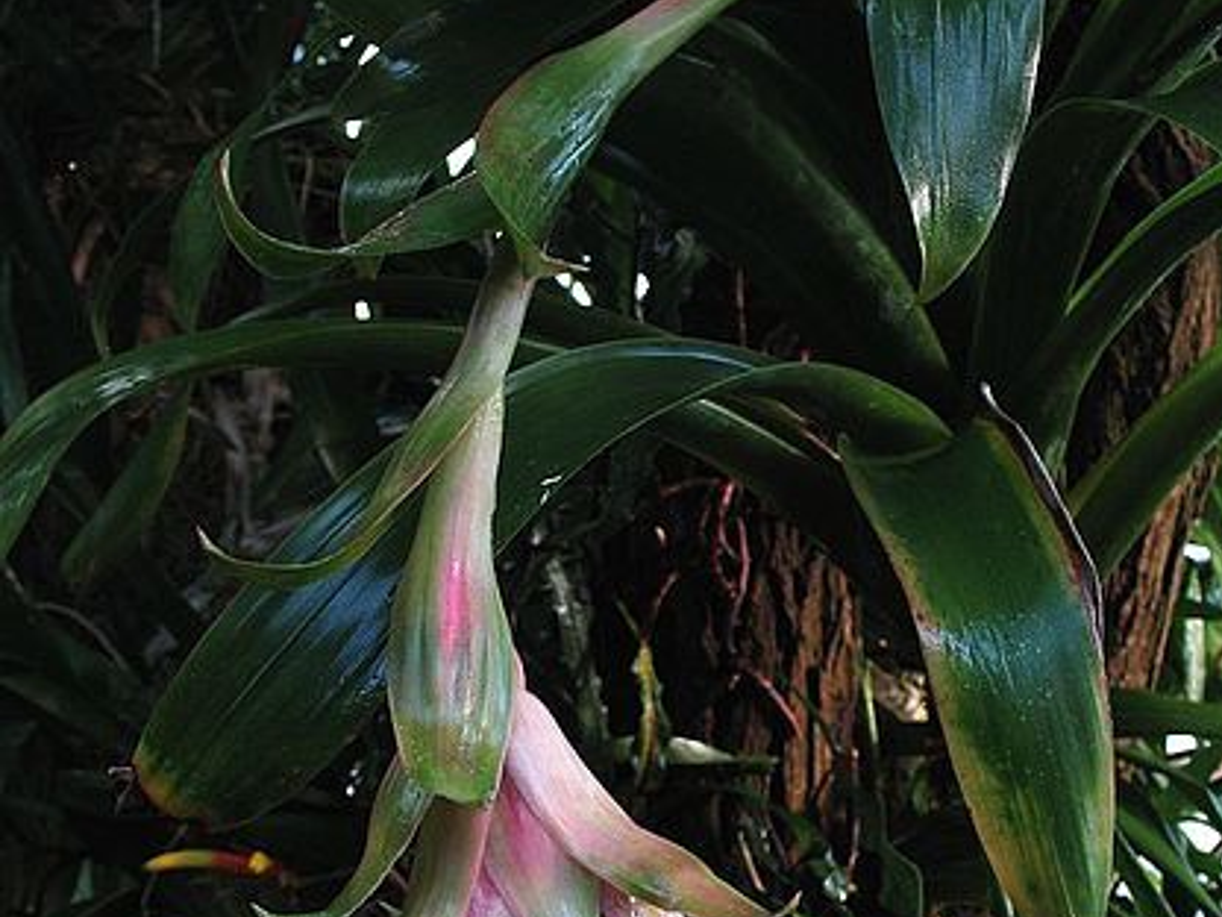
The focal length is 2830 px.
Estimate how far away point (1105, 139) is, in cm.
128.4
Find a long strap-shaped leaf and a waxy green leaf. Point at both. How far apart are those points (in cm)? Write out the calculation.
Long strap-shaped leaf: pixel (342, 618), depth ~ 113.0 cm
Waxy green leaf: pixel (1009, 665), depth ~ 110.2 cm
Offset in the image plane ~ 26.4 cm
Depth offset = 113.0 - 110.2 = 2.8 cm
Distance = sqrt(offset in the image plane**2 + depth offset**2) = sqrt(26.4**2 + 2.8**2) = 26.5 cm
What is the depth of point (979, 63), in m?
1.103
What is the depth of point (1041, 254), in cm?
133.2
